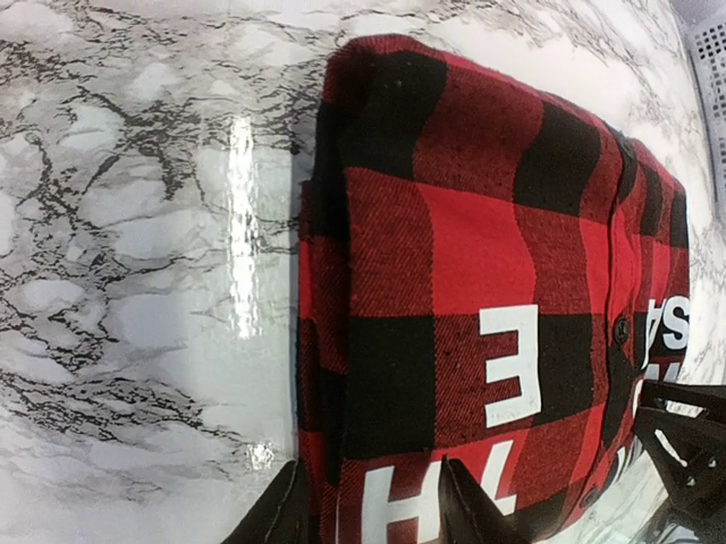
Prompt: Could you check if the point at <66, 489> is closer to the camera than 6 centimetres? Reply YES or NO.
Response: NO

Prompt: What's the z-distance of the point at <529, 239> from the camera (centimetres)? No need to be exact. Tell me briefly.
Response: It's 12 centimetres away.

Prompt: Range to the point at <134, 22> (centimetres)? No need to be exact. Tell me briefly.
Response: Approximately 9 centimetres.

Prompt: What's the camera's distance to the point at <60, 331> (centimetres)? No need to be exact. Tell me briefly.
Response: 9 centimetres.

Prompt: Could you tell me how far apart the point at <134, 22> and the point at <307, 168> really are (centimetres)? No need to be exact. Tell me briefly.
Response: 8 centimetres

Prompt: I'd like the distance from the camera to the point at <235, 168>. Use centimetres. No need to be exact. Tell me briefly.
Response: It's about 11 centimetres away.

